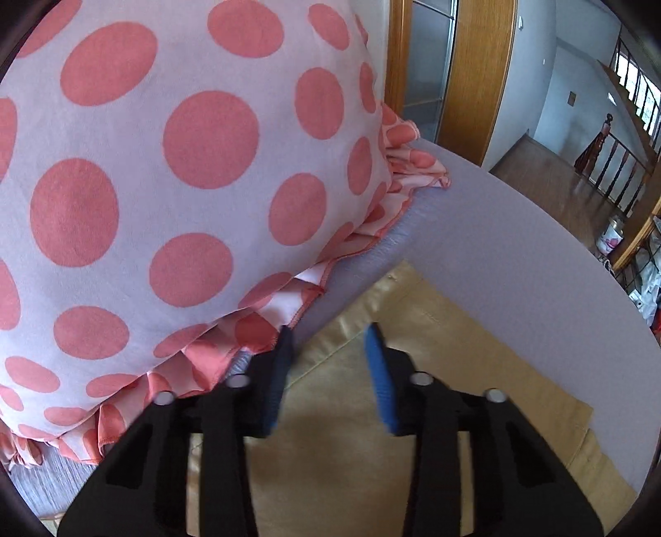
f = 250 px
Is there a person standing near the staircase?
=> No, nobody is standing near the staircase.
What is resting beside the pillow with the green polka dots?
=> The pillow's polka dots are pink, not green, and a tan cloth lies beside it.
how far the lavender bedsheet @ 508,255 from the spot at pixel 292,437
Give it in millimeters.
=> roughly 183 millimeters
The spot at pixel 406,255 and the spot at pixel 168,397: which one is nearer to the camera?
=> the spot at pixel 168,397
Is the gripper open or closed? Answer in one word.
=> Open
Where along the depth axis is the lavender bedsheet @ 508,255, counting from the camera, in millimeters?
=> roughly 156 millimeters
Depth check: which is nearer the camera, the spot at pixel 441,245 or the spot at pixel 360,346?
=> the spot at pixel 360,346
